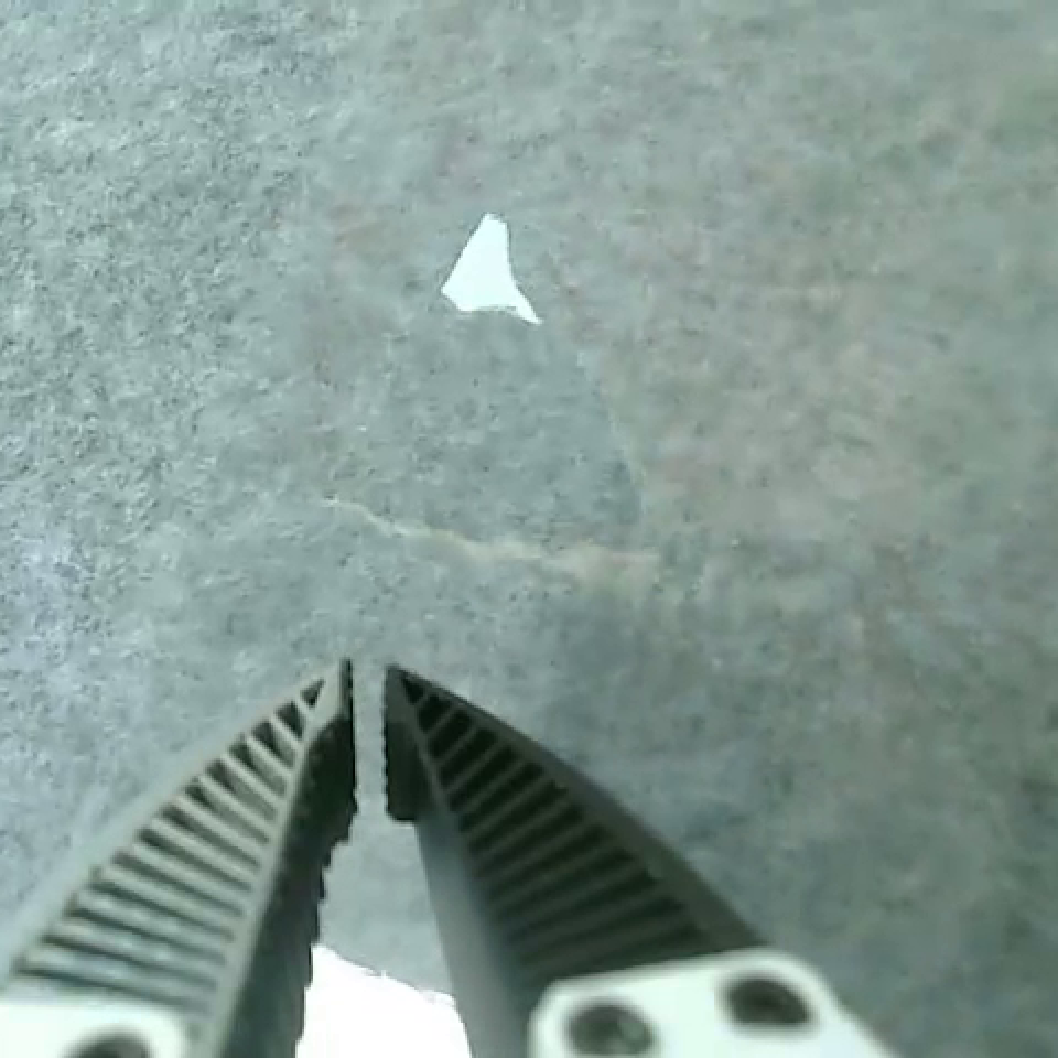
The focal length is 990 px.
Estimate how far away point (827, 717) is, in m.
0.155
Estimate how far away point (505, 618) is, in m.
0.172
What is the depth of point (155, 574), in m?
0.192
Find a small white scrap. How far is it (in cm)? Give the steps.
Pixel: (479, 285)
Edge pixels: (444, 293), (511, 270)
Size in pixels = sqrt((511 - 444)**2 + (293 - 270)**2) = 71 px
Actual size ~ 1.3 cm
Depth = focal length * actual size / size in pixels = 990 * 1.3 / 71 = 18.1 cm
